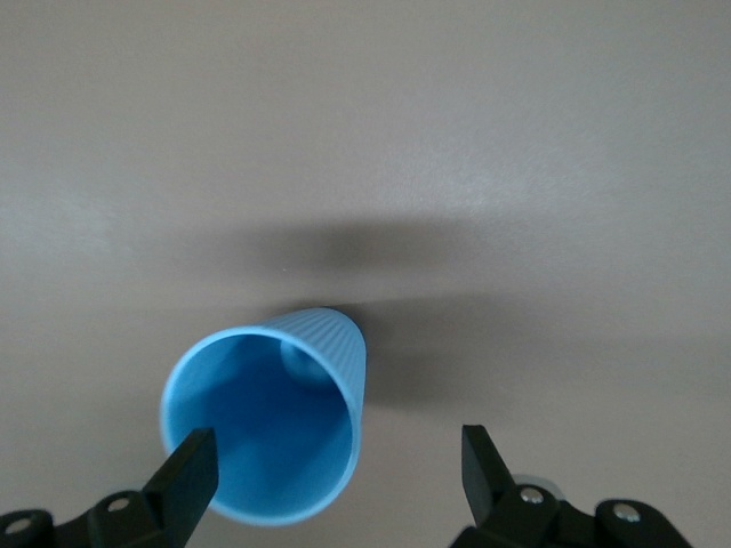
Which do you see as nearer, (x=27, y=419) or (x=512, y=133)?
(x=512, y=133)

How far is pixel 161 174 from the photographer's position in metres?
0.282

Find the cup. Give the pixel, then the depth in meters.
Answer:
(263,424), 0.232 meters

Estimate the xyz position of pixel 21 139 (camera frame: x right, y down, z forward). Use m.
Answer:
(-0.231, -0.091, 0.292)

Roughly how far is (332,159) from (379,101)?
0.043 meters

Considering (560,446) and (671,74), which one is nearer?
(671,74)

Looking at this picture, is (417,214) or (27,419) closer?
(417,214)

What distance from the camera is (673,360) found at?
253mm

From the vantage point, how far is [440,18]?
0.247 m

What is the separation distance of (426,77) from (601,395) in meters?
0.214

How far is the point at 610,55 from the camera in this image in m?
0.237

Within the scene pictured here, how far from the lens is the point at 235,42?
0.264 m

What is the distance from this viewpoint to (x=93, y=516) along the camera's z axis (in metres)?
0.101

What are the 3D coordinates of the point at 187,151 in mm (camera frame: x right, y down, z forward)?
(-114, -79, 277)

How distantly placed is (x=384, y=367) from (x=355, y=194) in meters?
0.108

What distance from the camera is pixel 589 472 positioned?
269 millimetres

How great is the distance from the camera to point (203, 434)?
0.142 meters

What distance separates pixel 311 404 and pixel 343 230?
10.8 cm
